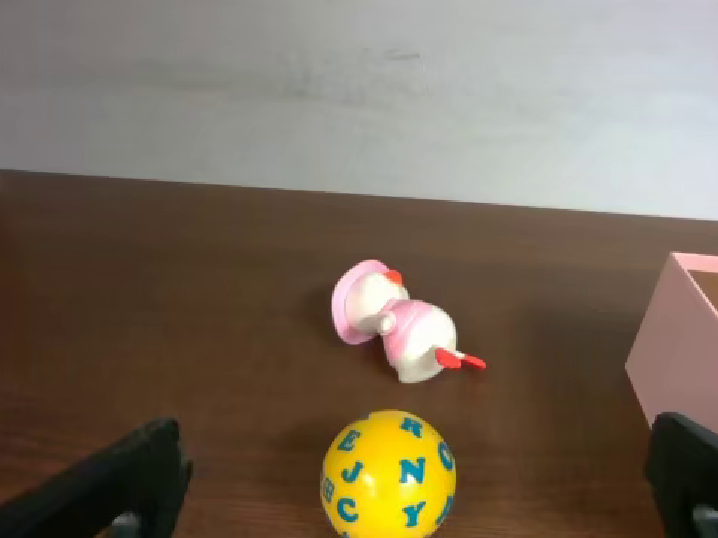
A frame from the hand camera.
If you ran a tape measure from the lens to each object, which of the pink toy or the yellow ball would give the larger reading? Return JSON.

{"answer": "the pink toy"}

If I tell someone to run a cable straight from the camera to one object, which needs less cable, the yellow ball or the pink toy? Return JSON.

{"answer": "the yellow ball"}

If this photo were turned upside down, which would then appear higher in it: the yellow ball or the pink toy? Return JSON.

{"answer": "the yellow ball"}

